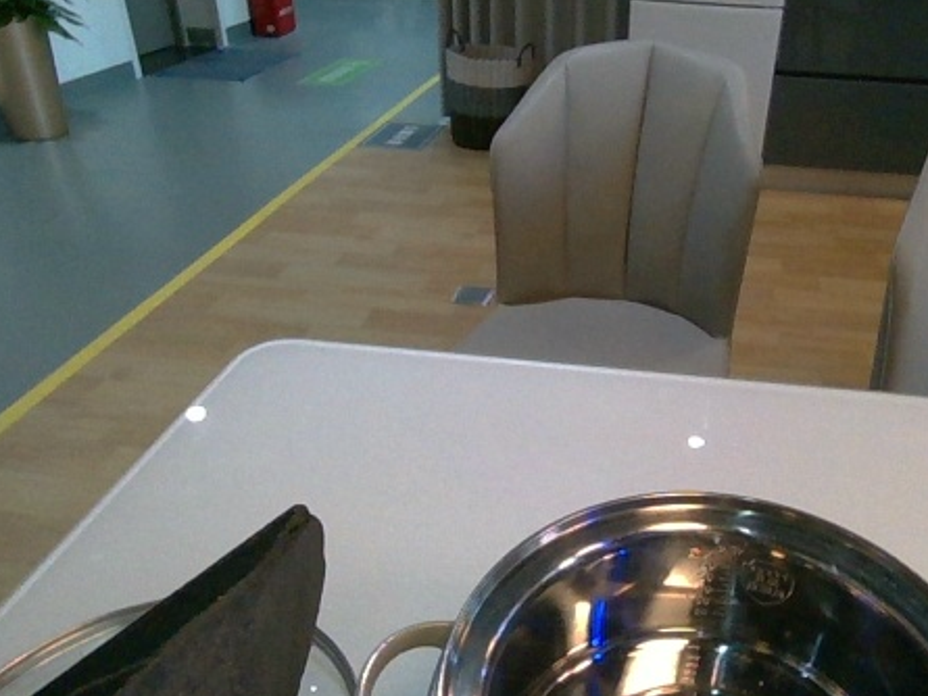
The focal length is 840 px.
how far left-right is the pot seen at x=682, y=674 relative to the hand
A. left 4 cm
B. right 4 cm

B

What vertical correction in the tool frame aligns the tool tip with the pot seen at x=682, y=674?
A. up 29 cm
B. down 29 cm

B

Estimate depth: the pot seen at x=682, y=674.
A. 186 cm
B. 43 cm
C. 385 cm
D. 90 cm

B

